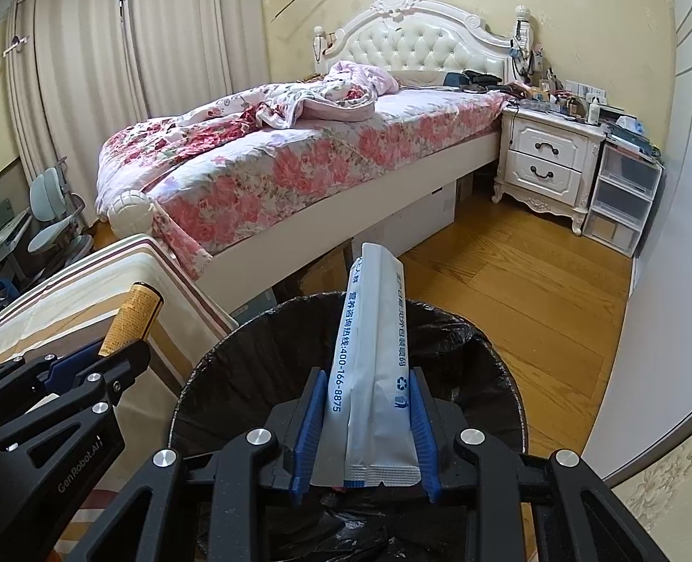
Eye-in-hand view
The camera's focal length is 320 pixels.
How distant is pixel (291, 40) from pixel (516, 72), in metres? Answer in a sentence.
From pixel (516, 72) to pixel (291, 40) it is 2.310 m.
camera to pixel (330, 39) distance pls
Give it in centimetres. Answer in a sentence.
The z-distance from the camera to pixel (330, 39) is 221.4 cm.
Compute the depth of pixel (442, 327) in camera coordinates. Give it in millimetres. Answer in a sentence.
The estimated depth of pixel (442, 327) from the camera is 262 mm.
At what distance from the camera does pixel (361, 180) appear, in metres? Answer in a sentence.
The camera is separated from pixel (361, 180) by 0.906 m.
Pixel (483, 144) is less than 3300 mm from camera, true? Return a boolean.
True
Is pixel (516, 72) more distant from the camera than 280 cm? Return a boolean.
False
